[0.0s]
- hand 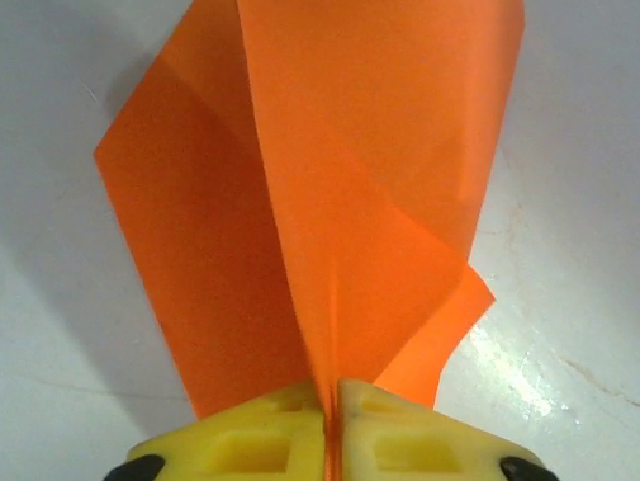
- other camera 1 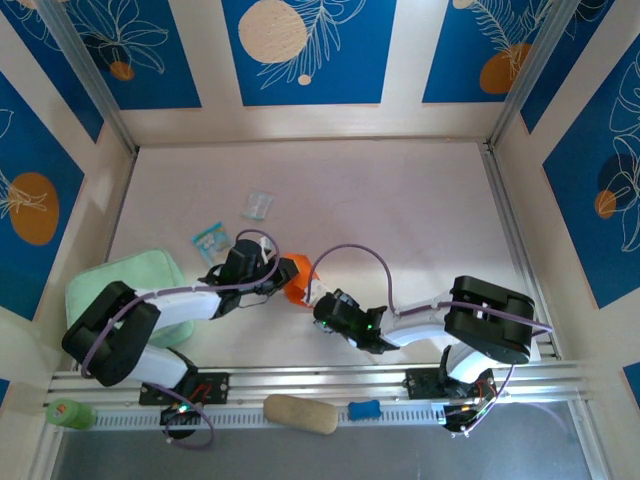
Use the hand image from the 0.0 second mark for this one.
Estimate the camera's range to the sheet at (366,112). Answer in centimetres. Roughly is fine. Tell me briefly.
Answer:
The sheet at (366,112) is at a depth of 14 cm.
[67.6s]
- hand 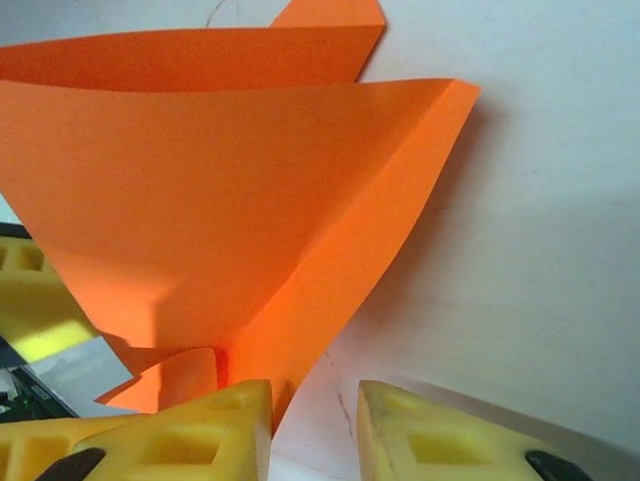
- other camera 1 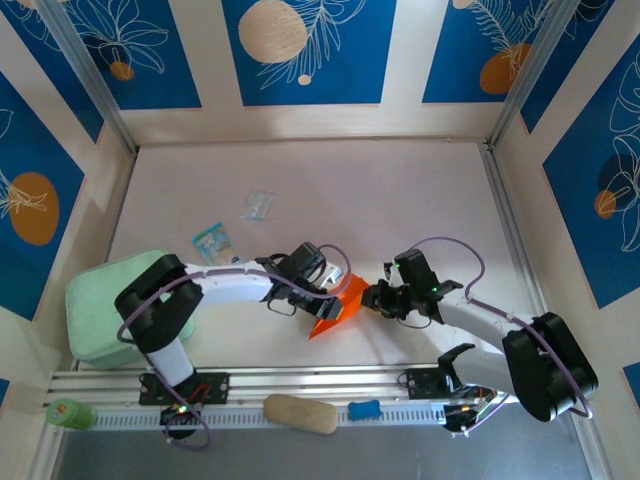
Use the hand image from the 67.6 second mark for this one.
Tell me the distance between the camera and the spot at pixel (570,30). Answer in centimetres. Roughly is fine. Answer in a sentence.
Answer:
From where the picture was taken, the spot at pixel (570,30) is about 6 cm away.
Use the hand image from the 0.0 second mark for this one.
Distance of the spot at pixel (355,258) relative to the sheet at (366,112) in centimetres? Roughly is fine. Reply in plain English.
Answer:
Straight-line distance, the sheet at (366,112) to the spot at pixel (355,258): 4 cm.
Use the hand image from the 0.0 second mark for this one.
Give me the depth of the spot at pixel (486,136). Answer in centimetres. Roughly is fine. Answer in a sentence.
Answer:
From where the picture was taken, the spot at pixel (486,136) is about 15 cm away.
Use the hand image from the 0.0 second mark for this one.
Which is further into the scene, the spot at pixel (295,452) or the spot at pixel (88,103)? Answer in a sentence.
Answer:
Of the pair the spot at pixel (295,452) and the spot at pixel (88,103), the one farther out is the spot at pixel (88,103).
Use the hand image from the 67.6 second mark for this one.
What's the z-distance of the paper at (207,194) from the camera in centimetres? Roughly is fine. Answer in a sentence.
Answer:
The distance between the camera and the paper at (207,194) comes out to 9 cm.
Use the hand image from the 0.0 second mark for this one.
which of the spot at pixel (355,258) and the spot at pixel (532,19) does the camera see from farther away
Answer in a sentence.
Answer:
Measured from the camera, the farther of the spot at pixel (355,258) and the spot at pixel (532,19) is the spot at pixel (532,19).
